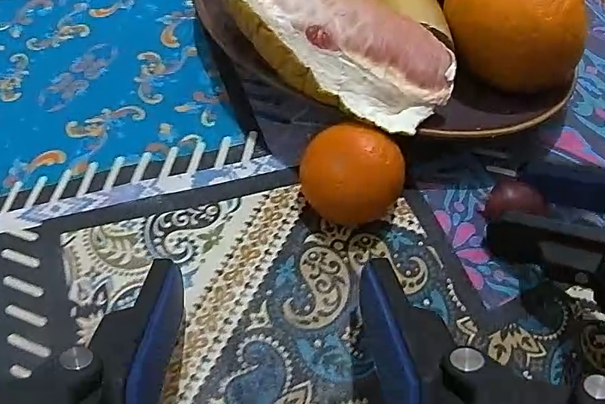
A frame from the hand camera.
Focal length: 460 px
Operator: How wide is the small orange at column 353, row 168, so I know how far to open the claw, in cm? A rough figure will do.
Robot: Roughly 3cm.
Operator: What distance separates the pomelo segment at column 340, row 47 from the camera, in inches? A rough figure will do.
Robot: That's 6in.
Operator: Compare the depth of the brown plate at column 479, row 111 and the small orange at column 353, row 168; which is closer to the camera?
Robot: Looks like the small orange.
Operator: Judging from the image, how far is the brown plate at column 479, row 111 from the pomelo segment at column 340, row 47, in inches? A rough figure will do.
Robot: It comes to 3in.
